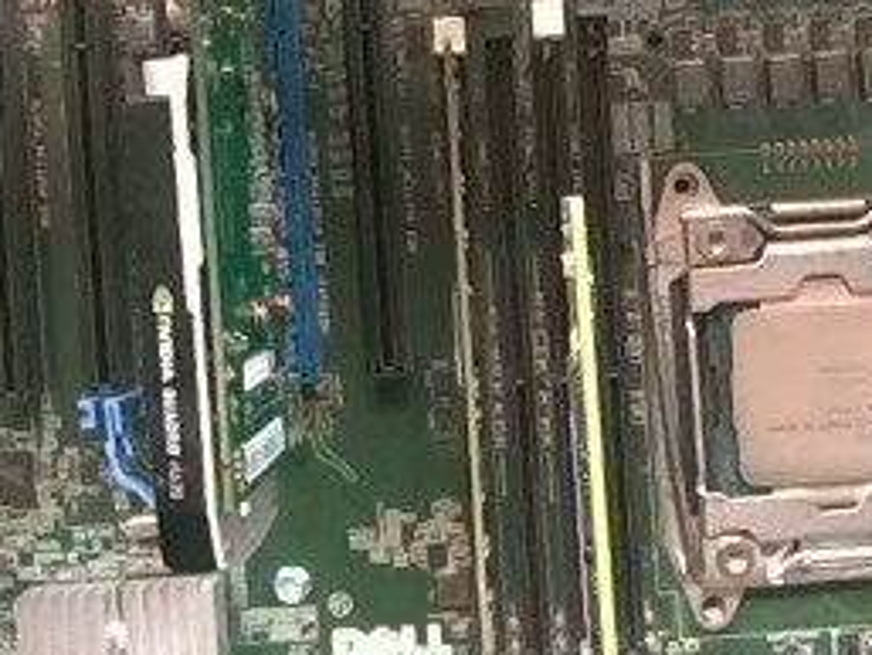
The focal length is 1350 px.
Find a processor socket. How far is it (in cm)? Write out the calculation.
Pixel: (826, 415)
Edges: (812, 204), (842, 580)
Size in pixels = √((842 - 812)² + (580 - 204)²) = 377 px
Physical size ≈ 8.2 cm
Distance = focal length × physical size / size in pixels = 1350 × 8.2 / 377 = 29.4 cm
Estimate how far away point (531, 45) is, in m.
0.29
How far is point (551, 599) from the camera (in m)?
0.29
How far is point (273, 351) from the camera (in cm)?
26.3
